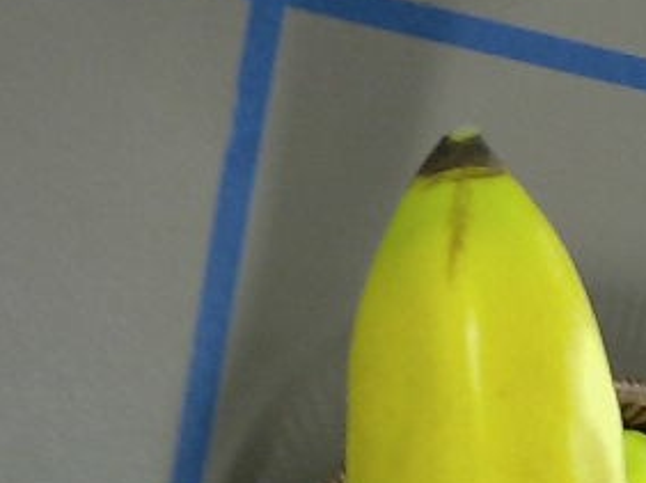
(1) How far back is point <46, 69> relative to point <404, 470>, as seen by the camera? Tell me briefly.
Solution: Point <46, 69> is 16.4 centimeters farther back.
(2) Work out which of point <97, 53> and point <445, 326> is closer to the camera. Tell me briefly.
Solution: Closer: point <445, 326>
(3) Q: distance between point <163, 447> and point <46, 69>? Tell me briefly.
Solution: I get 11.9 centimeters.
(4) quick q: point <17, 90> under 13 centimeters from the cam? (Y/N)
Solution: N.
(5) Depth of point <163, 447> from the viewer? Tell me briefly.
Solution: Depth: 33.1 centimeters.
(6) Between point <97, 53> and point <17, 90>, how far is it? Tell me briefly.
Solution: 2.4 centimeters or so.
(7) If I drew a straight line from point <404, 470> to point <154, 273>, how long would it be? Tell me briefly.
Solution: That's roughly 19.2 centimeters.
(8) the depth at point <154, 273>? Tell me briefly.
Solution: 32.0 centimeters, roughly.
